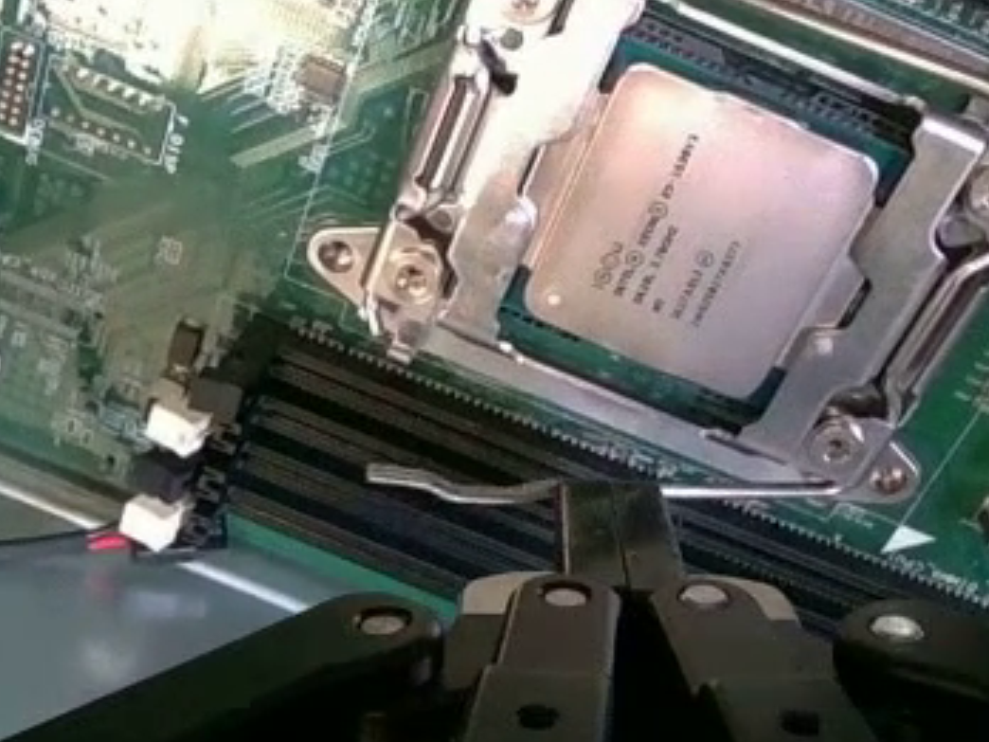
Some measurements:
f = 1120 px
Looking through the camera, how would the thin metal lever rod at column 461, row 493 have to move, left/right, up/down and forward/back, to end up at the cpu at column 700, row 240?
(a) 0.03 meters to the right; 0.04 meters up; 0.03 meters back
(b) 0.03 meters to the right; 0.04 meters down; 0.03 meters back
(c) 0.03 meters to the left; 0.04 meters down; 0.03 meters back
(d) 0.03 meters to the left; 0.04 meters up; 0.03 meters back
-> a
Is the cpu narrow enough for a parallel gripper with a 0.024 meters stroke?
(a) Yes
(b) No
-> b
